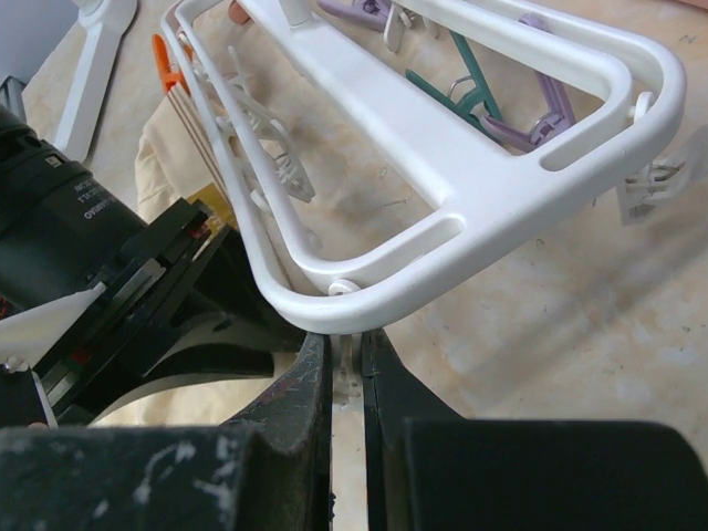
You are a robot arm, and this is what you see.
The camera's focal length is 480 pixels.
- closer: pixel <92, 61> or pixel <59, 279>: pixel <59, 279>
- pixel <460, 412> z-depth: 0.220 m
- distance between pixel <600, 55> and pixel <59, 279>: 0.192 m
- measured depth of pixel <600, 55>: 0.134 m
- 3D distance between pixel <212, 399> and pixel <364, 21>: 0.260 m
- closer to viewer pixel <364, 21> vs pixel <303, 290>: pixel <303, 290>
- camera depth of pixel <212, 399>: 0.292 m
